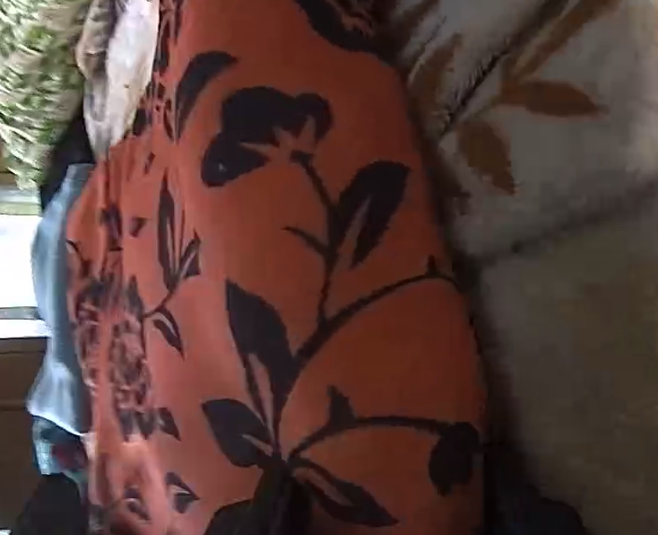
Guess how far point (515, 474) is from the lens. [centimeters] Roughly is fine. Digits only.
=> 10
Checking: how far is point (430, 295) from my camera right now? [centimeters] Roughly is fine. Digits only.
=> 11
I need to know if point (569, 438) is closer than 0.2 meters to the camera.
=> Yep
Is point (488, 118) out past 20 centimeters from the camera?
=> Nope
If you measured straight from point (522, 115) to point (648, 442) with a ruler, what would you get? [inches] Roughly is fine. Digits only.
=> 3
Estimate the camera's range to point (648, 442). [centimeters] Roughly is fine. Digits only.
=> 8
